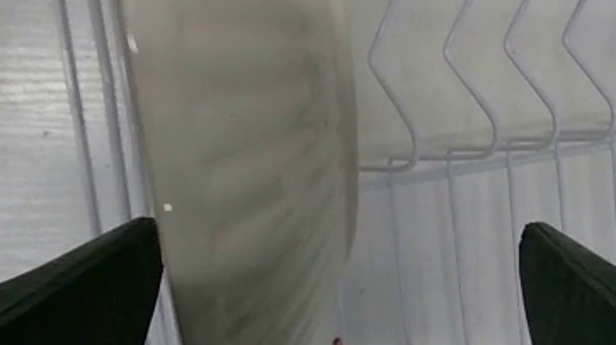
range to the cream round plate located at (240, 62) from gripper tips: 5.7 cm
